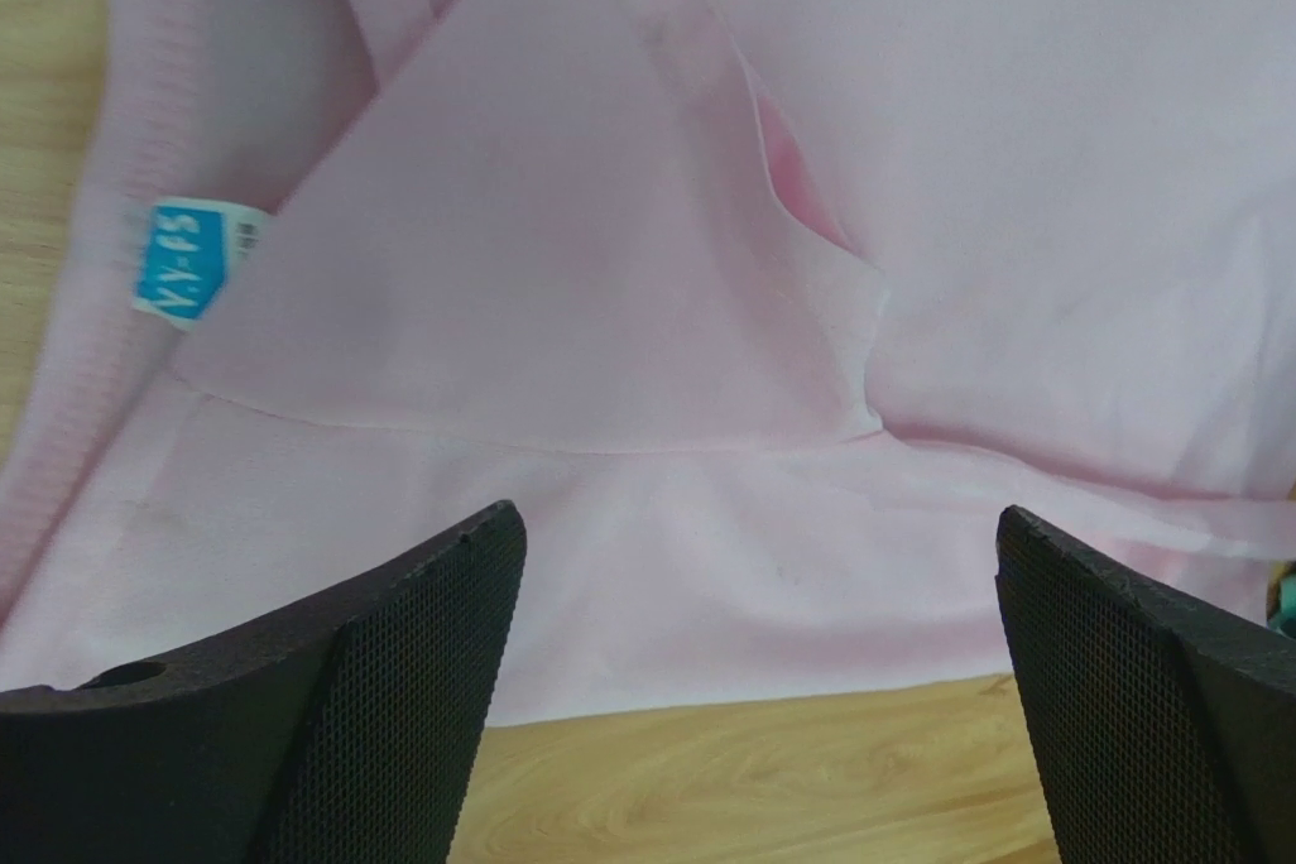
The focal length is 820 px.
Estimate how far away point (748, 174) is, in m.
0.21
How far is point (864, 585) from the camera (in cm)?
31.2
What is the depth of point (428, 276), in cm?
18.2
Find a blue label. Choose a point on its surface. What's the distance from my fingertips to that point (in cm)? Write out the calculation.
Where the fingertips would meet: at (757, 522), depth: about 14.9 cm
Blue label: at (183, 259), depth: about 15.4 cm
Forward = object depth - fingertip depth = 15.4 - 14.9 = 0.5 cm
Right of the fingertips: about -10.9 cm
Down from the fingertips: about -4.9 cm
Total distance = sqrt(forward^2 + right^2 + down^2) = sqrt(0.5^2 + (-10.9)^2 + (-4.9)^2) = 12.0 cm
